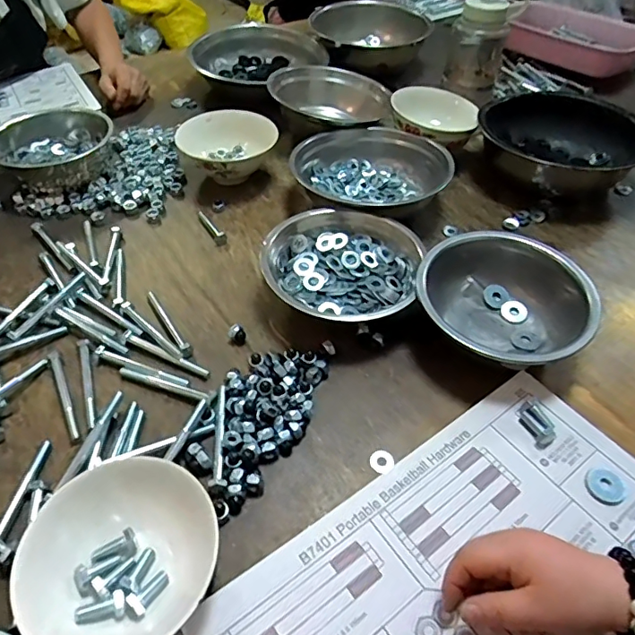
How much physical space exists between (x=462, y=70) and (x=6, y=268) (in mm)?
766

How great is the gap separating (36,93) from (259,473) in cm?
85.3

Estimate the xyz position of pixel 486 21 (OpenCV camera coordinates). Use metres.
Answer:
(0.263, -0.461, 0.770)

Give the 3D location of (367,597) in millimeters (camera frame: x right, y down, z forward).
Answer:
(36, 204, 379)

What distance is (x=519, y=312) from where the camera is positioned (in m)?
0.585

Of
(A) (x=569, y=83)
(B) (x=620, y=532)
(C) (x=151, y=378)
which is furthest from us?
(A) (x=569, y=83)

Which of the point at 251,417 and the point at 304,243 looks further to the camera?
the point at 304,243

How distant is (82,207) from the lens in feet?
2.294

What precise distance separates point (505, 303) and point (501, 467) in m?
0.212

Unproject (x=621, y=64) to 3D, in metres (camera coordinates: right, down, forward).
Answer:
(0.628, -0.526, 1.036)

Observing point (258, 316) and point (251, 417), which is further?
point (258, 316)

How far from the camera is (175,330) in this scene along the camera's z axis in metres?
0.546

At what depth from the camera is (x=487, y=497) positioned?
43.3 centimetres

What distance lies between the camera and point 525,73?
105.3 centimetres

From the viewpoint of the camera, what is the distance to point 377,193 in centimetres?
74.1

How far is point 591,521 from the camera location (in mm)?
421

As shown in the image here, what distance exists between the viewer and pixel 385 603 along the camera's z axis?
37.7 centimetres

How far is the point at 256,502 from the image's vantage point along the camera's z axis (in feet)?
1.413

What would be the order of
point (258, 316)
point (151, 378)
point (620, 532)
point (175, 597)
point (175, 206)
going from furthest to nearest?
point (175, 206), point (258, 316), point (151, 378), point (620, 532), point (175, 597)

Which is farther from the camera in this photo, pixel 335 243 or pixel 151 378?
pixel 335 243

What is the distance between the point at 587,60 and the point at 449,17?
16.46 inches

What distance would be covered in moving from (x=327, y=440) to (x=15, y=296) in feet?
1.333

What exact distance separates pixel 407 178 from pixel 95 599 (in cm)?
63.4
